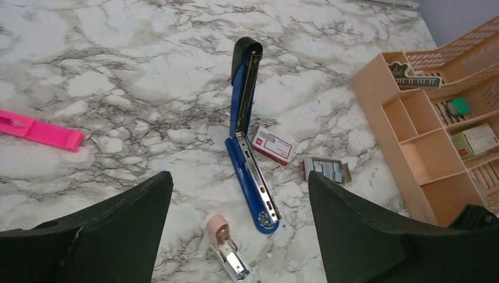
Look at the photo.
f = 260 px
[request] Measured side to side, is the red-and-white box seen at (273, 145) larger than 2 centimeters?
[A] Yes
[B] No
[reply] [A]
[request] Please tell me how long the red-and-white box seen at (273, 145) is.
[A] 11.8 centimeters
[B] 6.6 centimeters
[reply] [B]
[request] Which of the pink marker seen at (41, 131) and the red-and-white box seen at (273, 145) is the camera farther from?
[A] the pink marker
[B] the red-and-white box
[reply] [B]
